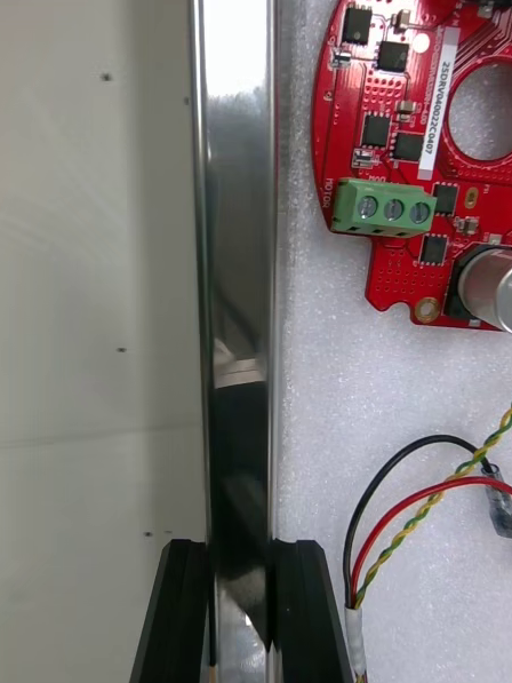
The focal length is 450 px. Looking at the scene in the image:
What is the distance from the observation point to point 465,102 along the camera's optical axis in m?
0.142

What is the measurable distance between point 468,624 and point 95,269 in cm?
21.9

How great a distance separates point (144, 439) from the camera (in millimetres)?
165

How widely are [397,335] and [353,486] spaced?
0.201 ft

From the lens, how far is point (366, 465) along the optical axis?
174 millimetres

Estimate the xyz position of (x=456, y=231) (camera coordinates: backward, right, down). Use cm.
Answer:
(-14.9, 6.6, -3.6)

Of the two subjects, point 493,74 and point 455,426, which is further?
point 455,426

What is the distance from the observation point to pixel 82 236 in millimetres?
142

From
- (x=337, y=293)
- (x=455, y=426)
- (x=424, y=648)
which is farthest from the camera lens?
(x=424, y=648)

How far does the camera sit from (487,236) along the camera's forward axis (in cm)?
15.0

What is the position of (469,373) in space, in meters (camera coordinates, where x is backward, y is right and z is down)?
(-0.170, 0.079, 0.012)

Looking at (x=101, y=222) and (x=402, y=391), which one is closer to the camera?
(x=101, y=222)

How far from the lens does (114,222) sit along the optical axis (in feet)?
0.466

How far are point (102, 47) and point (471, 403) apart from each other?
17.4cm

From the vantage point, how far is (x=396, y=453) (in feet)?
0.573

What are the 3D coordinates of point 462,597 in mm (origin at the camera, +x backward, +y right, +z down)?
(-200, 90, 112)

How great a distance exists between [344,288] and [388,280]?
0.015 m

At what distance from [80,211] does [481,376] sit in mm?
153

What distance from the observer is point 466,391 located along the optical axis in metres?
0.172

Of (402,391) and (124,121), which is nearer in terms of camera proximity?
(124,121)

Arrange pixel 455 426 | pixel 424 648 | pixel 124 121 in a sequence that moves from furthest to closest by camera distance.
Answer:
pixel 424 648, pixel 455 426, pixel 124 121

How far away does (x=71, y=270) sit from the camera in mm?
145
